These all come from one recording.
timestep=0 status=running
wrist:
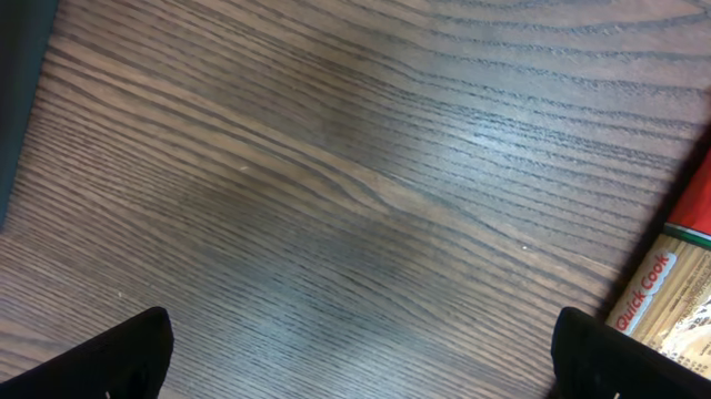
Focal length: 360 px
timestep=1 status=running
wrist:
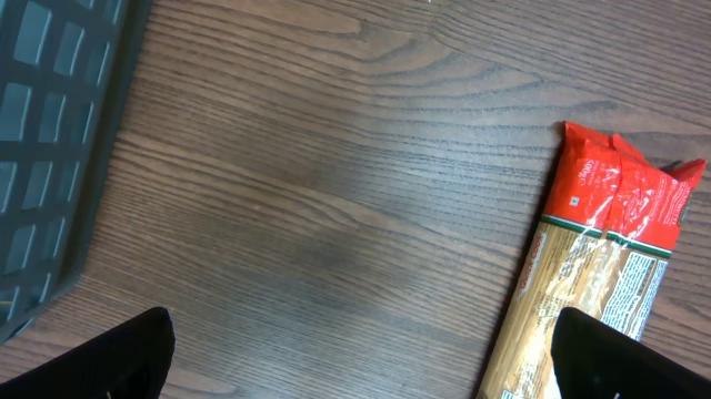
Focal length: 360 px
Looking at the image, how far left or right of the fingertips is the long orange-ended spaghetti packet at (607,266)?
158 millimetres right, roughly.
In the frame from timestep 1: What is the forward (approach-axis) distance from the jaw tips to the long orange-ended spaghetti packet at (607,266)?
About 113 millimetres along the axis.
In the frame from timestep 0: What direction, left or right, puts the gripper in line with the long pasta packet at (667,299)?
Pretty sure it's right.
